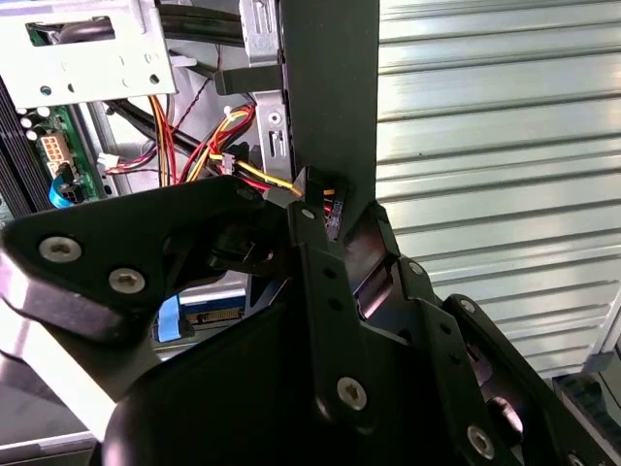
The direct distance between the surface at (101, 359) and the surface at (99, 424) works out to 1 centimetre.
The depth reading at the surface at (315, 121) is 15 centimetres.
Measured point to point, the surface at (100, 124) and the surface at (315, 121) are 22 centimetres apart.
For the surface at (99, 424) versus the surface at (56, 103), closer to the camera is the surface at (99, 424).
